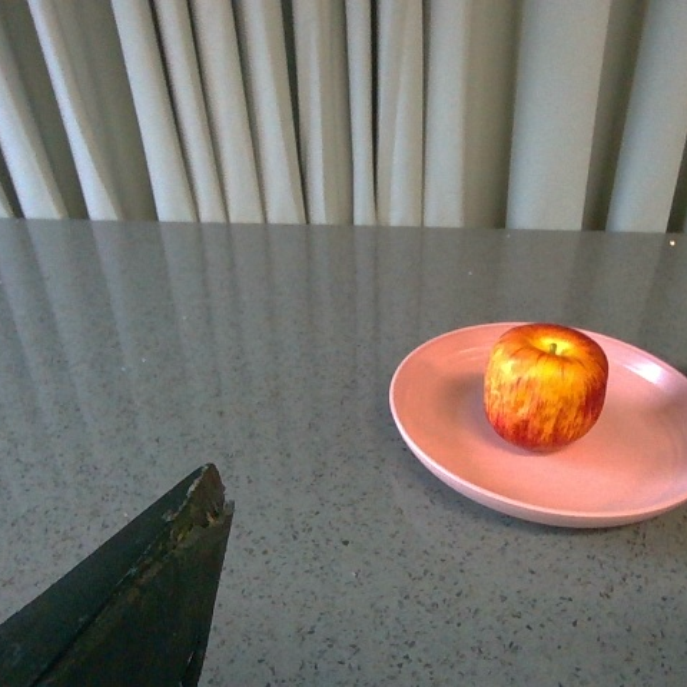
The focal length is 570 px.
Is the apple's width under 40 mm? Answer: no
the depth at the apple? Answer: 300 mm
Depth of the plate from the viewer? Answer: 326 mm
